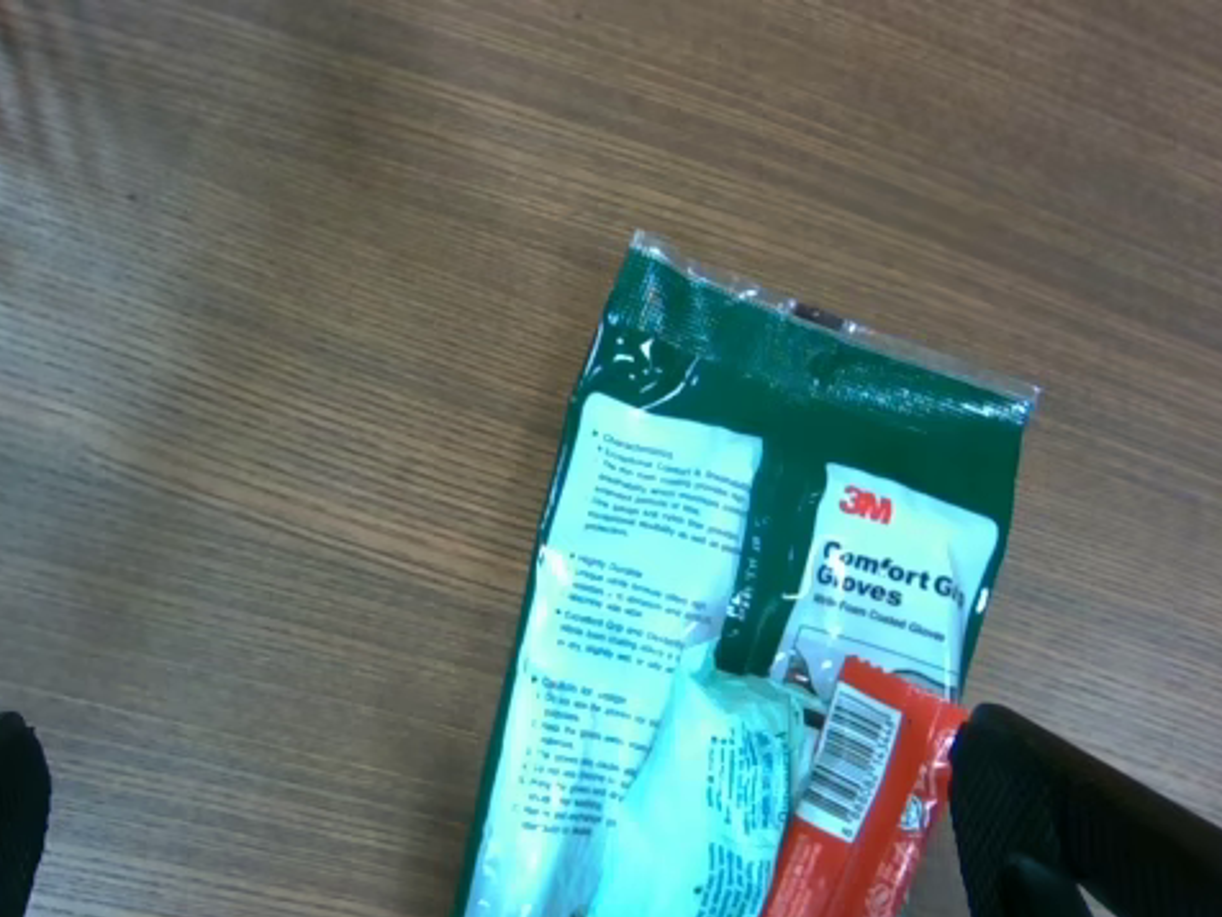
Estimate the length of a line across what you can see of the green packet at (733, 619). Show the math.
Physical size ≈ 12.8 cm
Endpoints: (532, 572), (964, 674)
Size in the image = √((964 − 532)² + (674 − 572)²) = 444 px
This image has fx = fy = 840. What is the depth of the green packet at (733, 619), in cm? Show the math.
Distance from the camera = focal length × physical size / size in the image = 840 × 12.8 / 444 = 24.2 cm
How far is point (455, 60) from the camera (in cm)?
24.6
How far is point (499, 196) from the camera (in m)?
0.24
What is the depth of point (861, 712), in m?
0.19
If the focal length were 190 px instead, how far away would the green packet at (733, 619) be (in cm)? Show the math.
Distance from the camera = focal length × physical size / size in the image = 190 × 12.8 / 444 = 5.5 cm
